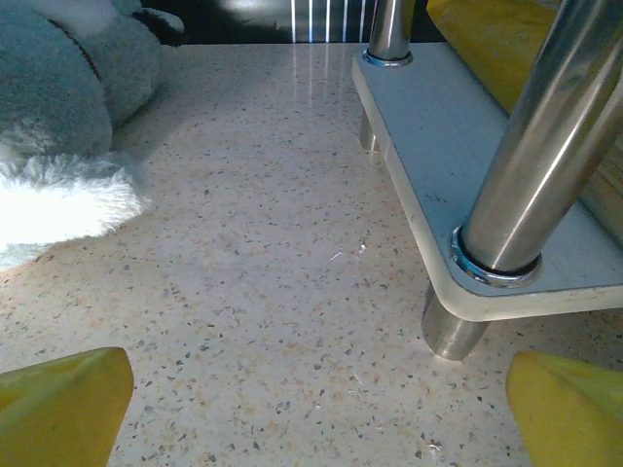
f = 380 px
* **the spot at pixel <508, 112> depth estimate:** 18.9 cm
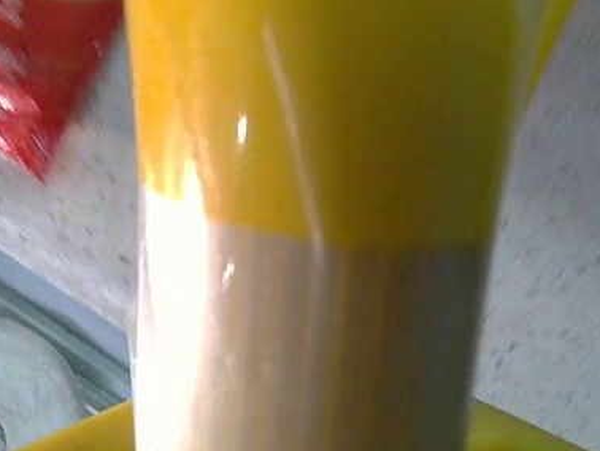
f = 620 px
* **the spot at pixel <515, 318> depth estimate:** 29.9 cm
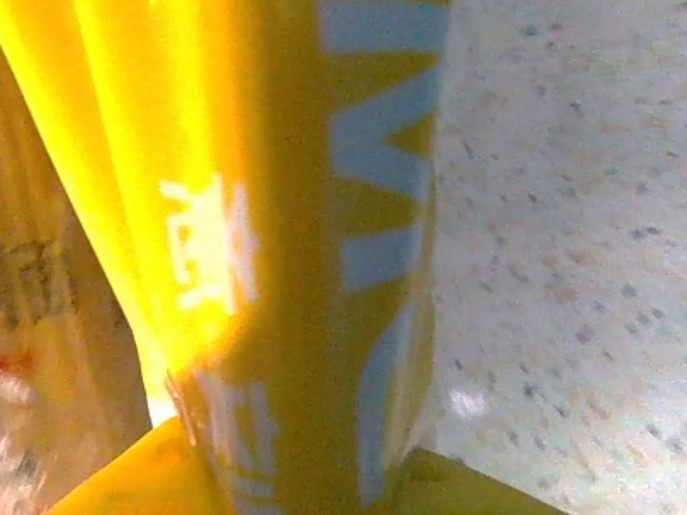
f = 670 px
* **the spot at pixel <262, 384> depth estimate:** 6.1 cm
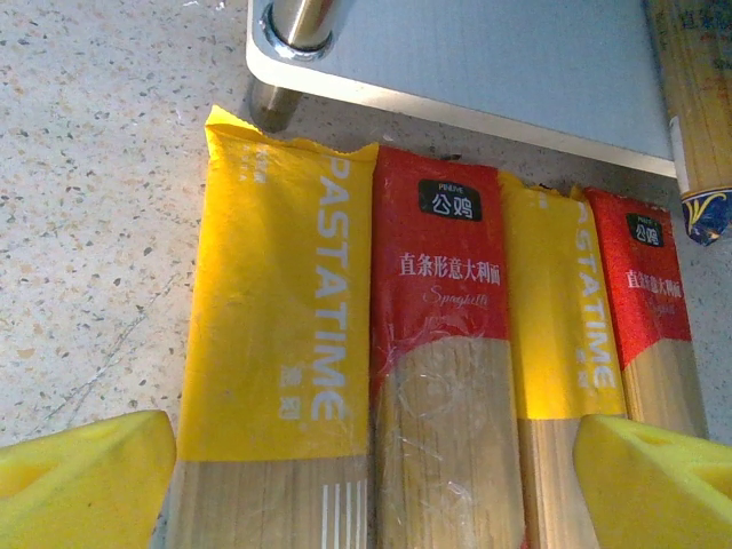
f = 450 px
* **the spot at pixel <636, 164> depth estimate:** 27.6 cm
